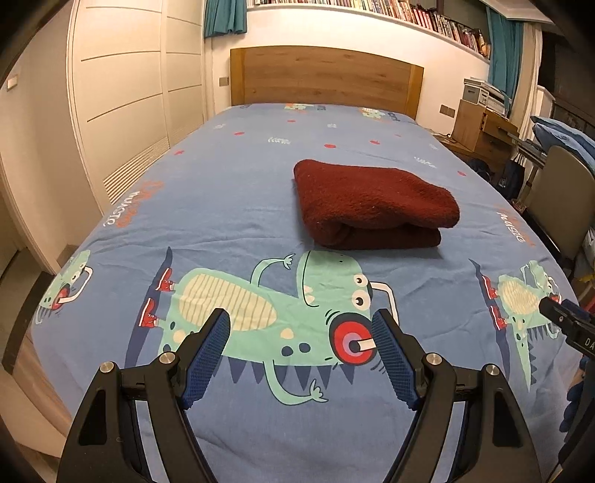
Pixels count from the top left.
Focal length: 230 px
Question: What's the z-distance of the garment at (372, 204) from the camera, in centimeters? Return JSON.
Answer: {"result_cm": 31.8}

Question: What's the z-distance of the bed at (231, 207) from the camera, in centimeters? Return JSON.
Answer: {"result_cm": 44.0}

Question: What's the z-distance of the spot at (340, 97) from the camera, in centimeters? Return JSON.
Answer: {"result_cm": 155.9}

